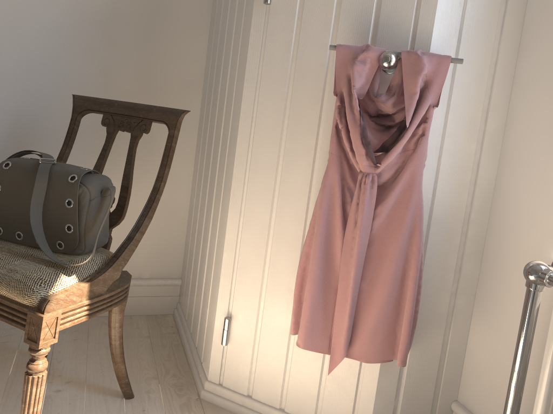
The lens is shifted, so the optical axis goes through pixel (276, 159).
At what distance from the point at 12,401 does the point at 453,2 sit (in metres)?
1.63

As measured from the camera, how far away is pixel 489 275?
51.8 inches

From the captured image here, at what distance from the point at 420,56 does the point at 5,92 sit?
146cm

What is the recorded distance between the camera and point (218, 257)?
59.6 inches

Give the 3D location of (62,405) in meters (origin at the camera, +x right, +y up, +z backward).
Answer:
(-0.62, -0.71, -1.38)

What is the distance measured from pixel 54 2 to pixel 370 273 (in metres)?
1.47

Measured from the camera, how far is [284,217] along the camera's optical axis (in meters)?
1.37

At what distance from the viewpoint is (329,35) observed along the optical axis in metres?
1.30

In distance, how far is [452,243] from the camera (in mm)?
1301

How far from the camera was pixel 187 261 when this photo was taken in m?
1.96

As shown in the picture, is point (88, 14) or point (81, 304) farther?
point (88, 14)

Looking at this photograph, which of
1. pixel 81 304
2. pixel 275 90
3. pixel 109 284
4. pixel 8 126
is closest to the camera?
pixel 81 304

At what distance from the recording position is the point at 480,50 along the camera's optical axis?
1.25 meters

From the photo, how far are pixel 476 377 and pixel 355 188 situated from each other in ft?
2.11

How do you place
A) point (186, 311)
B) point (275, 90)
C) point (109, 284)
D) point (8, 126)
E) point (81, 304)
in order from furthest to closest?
point (186, 311) > point (8, 126) > point (275, 90) > point (109, 284) > point (81, 304)

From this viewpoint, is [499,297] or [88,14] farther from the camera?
[88,14]

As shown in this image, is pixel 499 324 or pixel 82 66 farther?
pixel 82 66

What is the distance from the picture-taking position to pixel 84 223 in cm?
121

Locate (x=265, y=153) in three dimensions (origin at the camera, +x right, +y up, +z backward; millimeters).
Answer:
(-31, 17, -1392)

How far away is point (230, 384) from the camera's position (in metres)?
1.47

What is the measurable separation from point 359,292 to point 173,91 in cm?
113

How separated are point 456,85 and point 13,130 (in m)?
1.53

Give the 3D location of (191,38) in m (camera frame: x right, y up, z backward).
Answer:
(-0.35, 0.49, -1.94)
